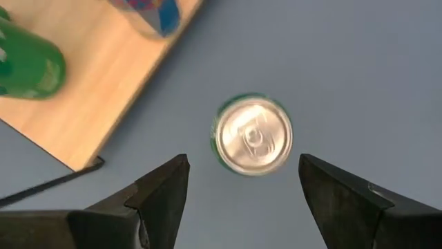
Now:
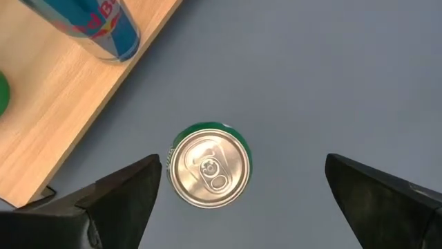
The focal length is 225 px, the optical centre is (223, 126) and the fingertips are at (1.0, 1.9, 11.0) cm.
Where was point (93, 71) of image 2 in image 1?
[137, 46]
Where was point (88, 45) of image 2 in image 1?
[134, 21]
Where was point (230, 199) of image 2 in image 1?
[273, 166]
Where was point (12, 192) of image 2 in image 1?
[71, 158]
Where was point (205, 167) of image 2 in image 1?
[249, 136]
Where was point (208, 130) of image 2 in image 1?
[252, 101]
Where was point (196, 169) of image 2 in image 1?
[240, 137]
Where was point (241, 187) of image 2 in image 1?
[284, 155]
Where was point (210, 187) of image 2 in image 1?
[253, 155]
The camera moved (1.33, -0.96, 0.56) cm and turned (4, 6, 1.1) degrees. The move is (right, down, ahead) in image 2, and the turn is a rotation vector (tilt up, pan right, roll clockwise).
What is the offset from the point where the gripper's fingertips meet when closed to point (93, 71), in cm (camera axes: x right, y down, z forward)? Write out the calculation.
In image 1: (137, 46)
Lens distortion: small
With the camera's turn undone = (137, 46) rotated by (-4, -6, -1.1) degrees = (110, 62)
Parallax in x = 110 − 93 = 17 px
Pixels from centre = 110 − 223 = -113 px
Depth = (focal length × move right − pixels from centre × move ahead) / parallax = (225 × 1.33 − (-113) × 0.56) / 17 = (299.25 − (-63.28)) / 17 = 362.53 / 17 = 21.3 cm
Right of the camera = (x − centre x) × depth / focal length = (93 − 223) × 21.3 / 225 = -12.3 cm
Down from the camera = (y − centre y) × depth / focal length = (71 − 126) × 21.3 / 225 = -5.2 cm
Offset = (right, down, depth) − fingertips = (-12.3, -5.2, 21.3) − (1.0, 1.9, 11.0) = (-13.3, -7.1, 10.3) cm
Would the fingertips close on that exact spot? no
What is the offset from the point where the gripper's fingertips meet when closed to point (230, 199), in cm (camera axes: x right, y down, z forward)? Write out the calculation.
In image 1: (273, 166)
Lens distortion: small
With the camera's turn undone = (273, 166) rotated by (-4, -6, -1.1) degrees = (250, 181)
Parallax in x = 250 − 230 = 20 px
Pixels from centre = 250 − 223 = 27 px
Depth = (focal length × move right − pixels from centre × move ahead) / parallax = (225 × 1.33 − 27 × 0.56) / 20 = (299.25 − 15.12) / 20 = 284.13 / 20 = 14.2 cm
Right of the camera = (x − centre x) × depth / focal length = (230 − 223) × 14.2 / 225 = 0.4 cm
Down from the camera = (y − centre y) × depth / focal length = (199 − 126) × 14.2 / 225 = 4.6 cm
Offset = (right, down, depth) − fingertips = (0.4, 4.6, 14.2) − (1.0, 1.9, 11.0) = (-0.6, 2.7, 3.2) cm
Would the fingertips close on that exact spot? no
